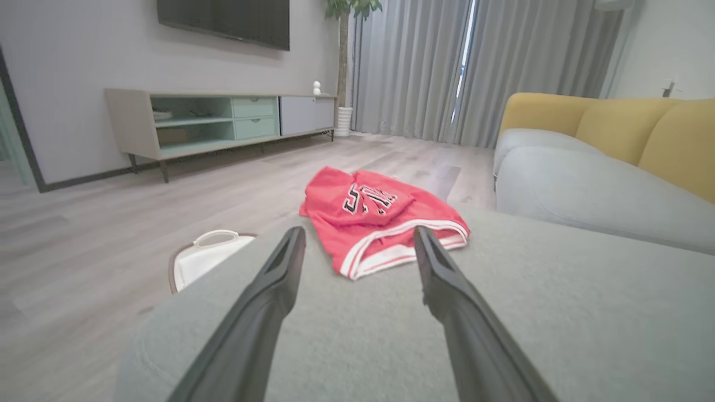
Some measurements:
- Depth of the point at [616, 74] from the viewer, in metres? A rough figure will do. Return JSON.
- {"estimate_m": 2.5}
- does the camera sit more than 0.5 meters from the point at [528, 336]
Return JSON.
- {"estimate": false}
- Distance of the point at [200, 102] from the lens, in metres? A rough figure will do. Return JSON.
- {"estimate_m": 1.9}
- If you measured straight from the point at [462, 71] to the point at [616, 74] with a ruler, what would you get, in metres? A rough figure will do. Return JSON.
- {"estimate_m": 1.5}
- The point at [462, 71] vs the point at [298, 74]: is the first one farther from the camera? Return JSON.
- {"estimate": true}
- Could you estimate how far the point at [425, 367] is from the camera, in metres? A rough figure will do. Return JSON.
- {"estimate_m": 0.2}
